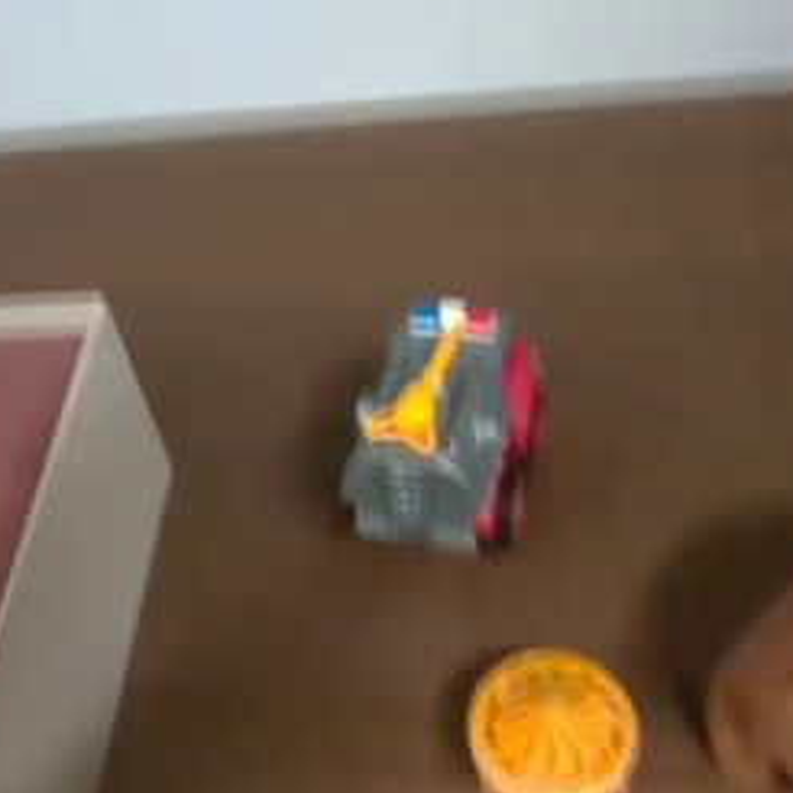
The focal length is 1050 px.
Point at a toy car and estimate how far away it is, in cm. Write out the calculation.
Location: (454, 402)
Edges: (424, 543), (473, 309)
Apparent span = √((473 − 424)² + (543 − 309)²) = 239 px
Physical span ≈ 8.7 cm
Depth = focal length × physical span ÷ apparent span = 1050 × 8.7 ÷ 239 = 38.2 cm
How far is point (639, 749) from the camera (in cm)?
34.5
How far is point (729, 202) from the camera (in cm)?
51.8
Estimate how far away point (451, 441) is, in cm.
34.9
